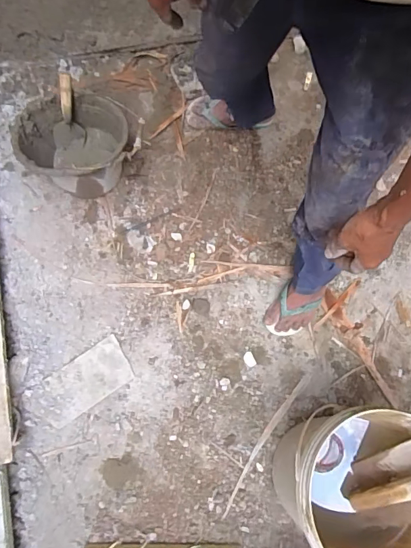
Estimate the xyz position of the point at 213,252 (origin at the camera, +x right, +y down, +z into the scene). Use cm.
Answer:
(2.4, -6.5, 126.8)

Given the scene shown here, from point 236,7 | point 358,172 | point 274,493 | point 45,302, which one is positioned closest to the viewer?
point 236,7

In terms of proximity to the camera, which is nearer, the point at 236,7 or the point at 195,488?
the point at 236,7

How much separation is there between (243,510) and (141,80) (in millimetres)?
1342

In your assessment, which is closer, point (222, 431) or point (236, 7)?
point (236, 7)

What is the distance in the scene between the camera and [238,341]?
3.971 feet

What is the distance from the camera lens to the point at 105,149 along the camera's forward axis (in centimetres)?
130.1

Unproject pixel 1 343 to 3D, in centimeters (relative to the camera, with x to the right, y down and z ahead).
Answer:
(-57.6, 19.5, 117.7)

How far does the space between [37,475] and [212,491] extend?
0.499 m

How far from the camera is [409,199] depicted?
476 mm

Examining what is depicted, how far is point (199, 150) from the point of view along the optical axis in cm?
133.1

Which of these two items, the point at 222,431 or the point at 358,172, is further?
the point at 222,431

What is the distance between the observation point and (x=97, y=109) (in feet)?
4.011

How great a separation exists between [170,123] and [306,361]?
2.814 ft

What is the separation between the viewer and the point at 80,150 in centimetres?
129.9

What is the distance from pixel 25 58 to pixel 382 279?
134.6cm

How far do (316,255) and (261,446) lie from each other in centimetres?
56.3

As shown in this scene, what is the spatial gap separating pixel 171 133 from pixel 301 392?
35.14 inches

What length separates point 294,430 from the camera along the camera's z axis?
112.6 centimetres

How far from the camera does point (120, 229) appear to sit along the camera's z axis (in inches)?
51.36

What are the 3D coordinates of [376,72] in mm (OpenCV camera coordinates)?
(205, -240, 498)

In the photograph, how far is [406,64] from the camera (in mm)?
484

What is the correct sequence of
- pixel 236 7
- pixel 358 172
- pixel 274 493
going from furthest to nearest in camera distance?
pixel 274 493 > pixel 358 172 > pixel 236 7
